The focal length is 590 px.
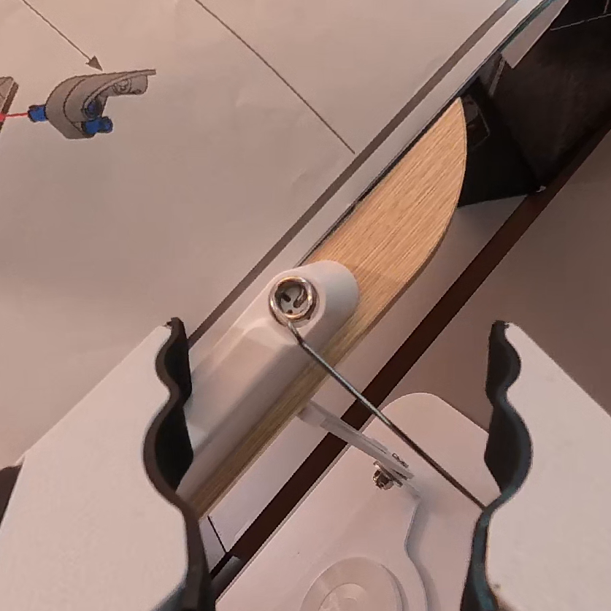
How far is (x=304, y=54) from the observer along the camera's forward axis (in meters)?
0.156

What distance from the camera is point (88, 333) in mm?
137

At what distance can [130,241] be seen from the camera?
14.1 cm

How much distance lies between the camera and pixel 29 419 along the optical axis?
135 mm

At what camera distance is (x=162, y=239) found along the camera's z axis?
0.464 feet

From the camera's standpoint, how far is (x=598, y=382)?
26.5cm

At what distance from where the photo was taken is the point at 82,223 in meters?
0.142
